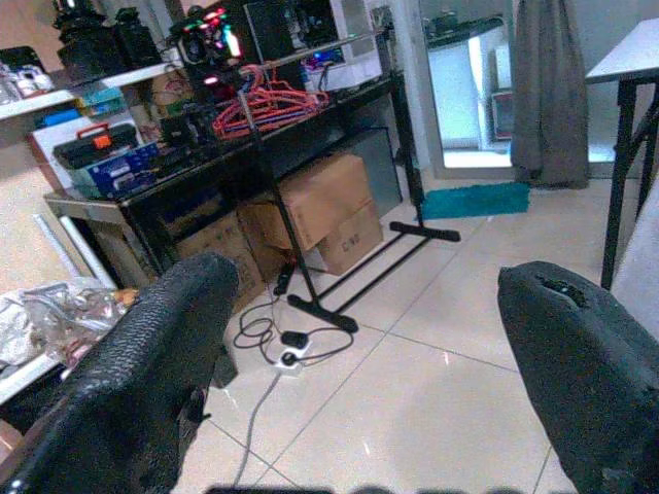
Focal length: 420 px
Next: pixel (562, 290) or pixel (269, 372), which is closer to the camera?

When pixel (562, 290) and pixel (269, 372) are compared by distance to the camera, the closer is pixel (562, 290).

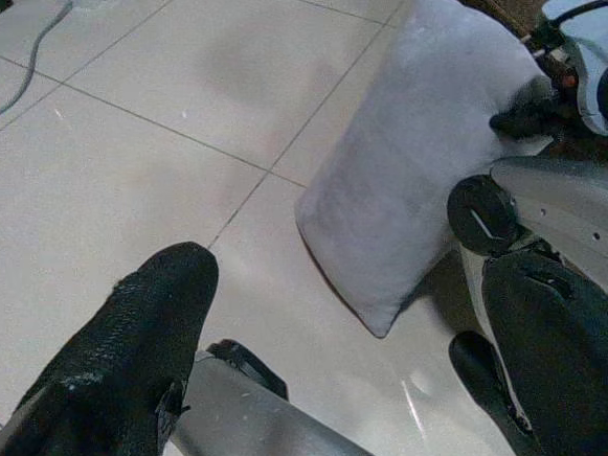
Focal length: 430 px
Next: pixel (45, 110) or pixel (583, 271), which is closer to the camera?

When pixel (45, 110) and pixel (583, 271) are compared by distance to the camera, the closer is pixel (583, 271).

